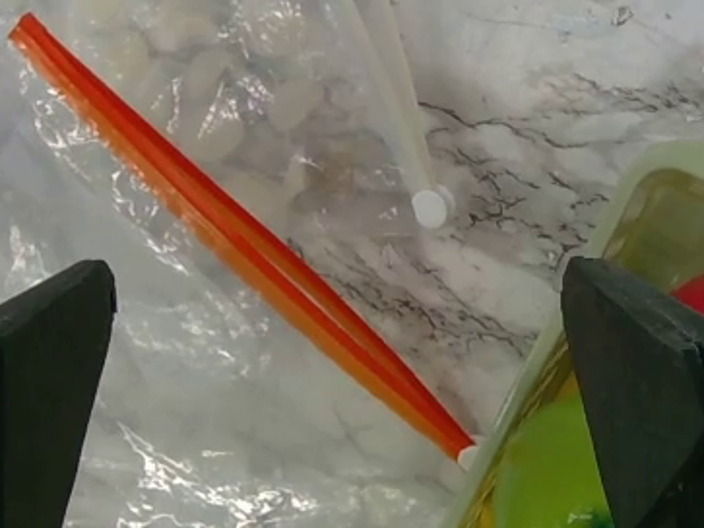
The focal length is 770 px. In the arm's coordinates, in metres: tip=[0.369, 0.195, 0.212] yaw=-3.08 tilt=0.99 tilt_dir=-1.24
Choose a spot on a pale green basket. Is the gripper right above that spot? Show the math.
Pale green basket: pixel (685, 212)
Going straight down, the gripper lands at: (514, 240)
Error right in the image ≈ 0.070 m
Error up in the image ≈ 0.012 m
Image right, in the arm's axes = (cos(yaw), sin(yaw)) = (cos(-3.08), sin(-3.08)) = (-0.998, -0.062)
Image up, in the arm's axes = (-sin(yaw), cos(yaw)) = (0.062, -0.998)
Move = error right × image right + error up × image up = 0.070 × (-0.998, -0.062) + 0.012 × (0.062, -0.998) = (-0.069, -0.016) m
New position = tip + move = (0.369, 0.195) + (-0.069, -0.016) = (0.300, 0.179) m
Length of the move = √((-0.069)² + (-0.016)²) = 0.071 m
Lined up (within 0.02 m)? 0.071 ≥ 0.02, so no
